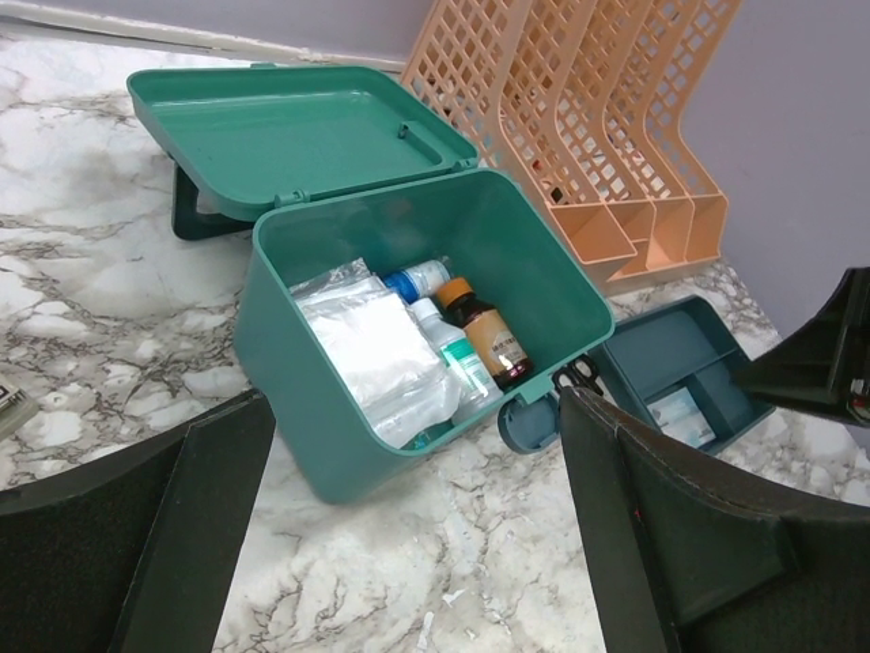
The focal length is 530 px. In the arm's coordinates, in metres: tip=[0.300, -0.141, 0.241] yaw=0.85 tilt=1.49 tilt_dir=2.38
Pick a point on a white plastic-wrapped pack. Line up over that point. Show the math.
White plastic-wrapped pack: at (400, 381)
Going straight down, the gripper lands at: (265, 561)
Error right in the image ≈ 0.048 m
Error up in the image ≈ 0.088 m
Image right, in the arm's axes = (cos(yaw), sin(yaw)) = (cos(0.85), sin(0.85)) = (0.660, 0.751)
Image up, in the arm's axes = (-sin(yaw), cos(yaw)) = (-0.751, 0.660)
Move = error right · image right + error up · image up = 0.048 · (0.660, 0.751) + 0.088 · (-0.751, 0.660) = (-0.034, 0.094) m
Target = tip + move = (0.300, -0.141) + (-0.034, 0.094) = (0.266, -0.047) m
Distance to move = √((-0.034)² + 0.094²) = 0.100 m
Lined up before the move (within 0.02 m)? 0.100 ≥ 0.02, so no
